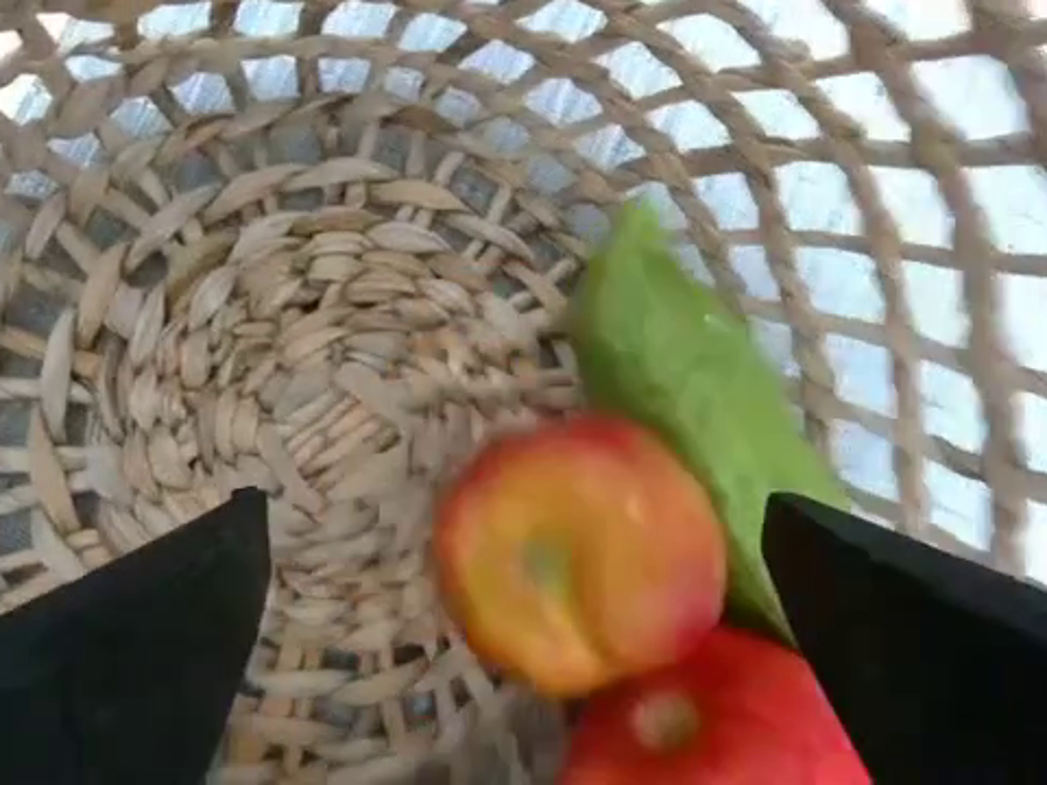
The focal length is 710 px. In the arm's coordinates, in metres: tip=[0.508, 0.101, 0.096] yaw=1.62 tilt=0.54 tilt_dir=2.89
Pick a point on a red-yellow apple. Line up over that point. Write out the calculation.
Red-yellow apple: at (576, 554)
Spot straight below the gripper: (464, 512)
Gap right in the picture ≈ 0.025 m
Gap up in the picture ≈ -0.009 m
Picture right, in the arm's axes = (cos(yaw), sin(yaw)) = (cos(1.62), sin(1.62)) = (-0.049, 0.999)
Picture up, in the arm's axes = (-sin(yaw), cos(yaw)) = (-0.999, -0.049)
Move = gap right · picture right + gap up · picture up = 0.025 · (-0.049, 0.999) + (-0.009) · (-0.999, -0.049) = (0.008, 0.025) m
Target = tip + move = (0.508, 0.101) + (0.008, 0.025) = (0.516, 0.126) m
Length of the move = √(0.008² + 0.025²) = 0.026 m
Lined up to begin with (within 0.02 m)? 0.026 ≥ 0.02, so no
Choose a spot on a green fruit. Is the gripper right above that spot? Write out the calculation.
Green fruit: at (686, 373)
Spot straight below the gripper: (464, 512)
Gap right in the picture ≈ 0.058 m
Gap up in the picture ≈ 0.035 m
Picture right, in the arm's axes = (cos(yaw), sin(yaw)) = (cos(1.62), sin(1.62)) = (-0.049, 0.999)
Picture up, in the arm's axes = (-sin(yaw), cos(yaw)) = (-0.999, -0.049)
Move = gap right · picture right + gap up · picture up = 0.058 · (-0.049, 0.999) + 0.035 · (-0.999, -0.049) = (-0.038, 0.056) m
Target = tip + move = (0.508, 0.101) + (-0.038, 0.056) = (0.470, 0.157) m
Length of the move = √((-0.038)² + 0.056²) = 0.068 m
Lined up (within 0.02 m)? 0.068 ≥ 0.02, so no
